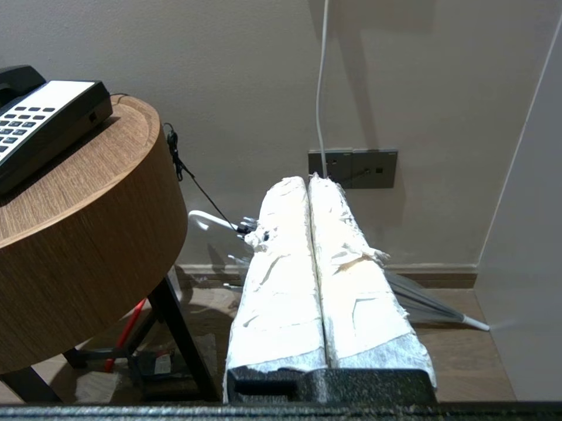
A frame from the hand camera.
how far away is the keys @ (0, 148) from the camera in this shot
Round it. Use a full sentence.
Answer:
The camera's distance to the keys @ (0, 148) comes out to 0.40 metres.
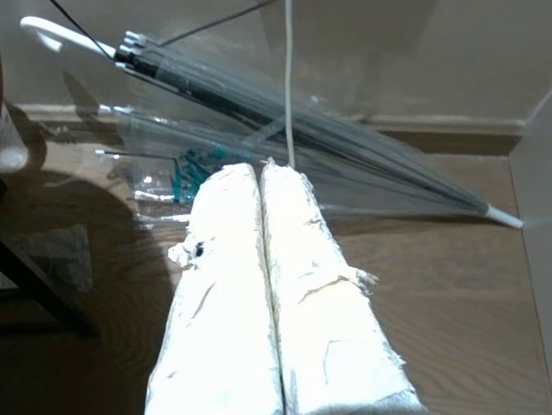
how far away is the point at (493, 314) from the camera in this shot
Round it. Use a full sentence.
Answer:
The camera's distance to the point at (493, 314) comes out to 0.78 metres.
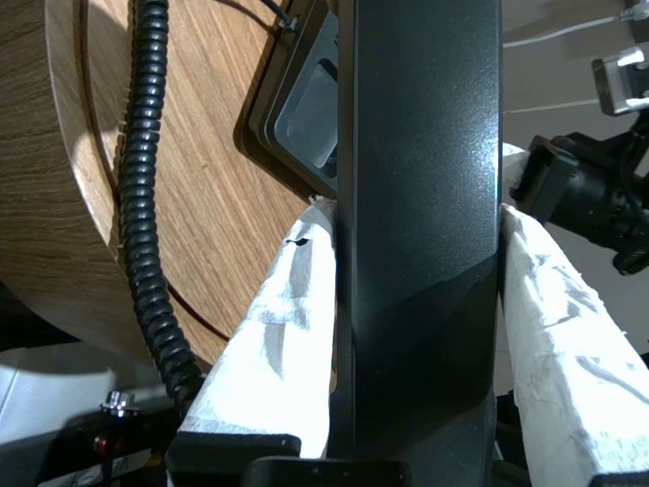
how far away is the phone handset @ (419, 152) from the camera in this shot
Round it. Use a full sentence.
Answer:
The camera's distance to the phone handset @ (419, 152) comes out to 0.12 metres.
